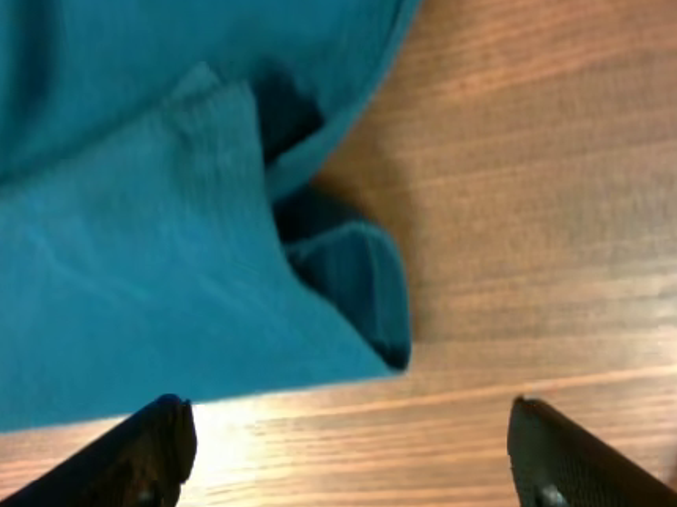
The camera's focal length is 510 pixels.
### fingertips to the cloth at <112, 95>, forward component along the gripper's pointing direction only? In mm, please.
133 mm

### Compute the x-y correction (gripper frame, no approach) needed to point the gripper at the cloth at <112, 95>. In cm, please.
9.5 cm to the left; 3.7 cm up

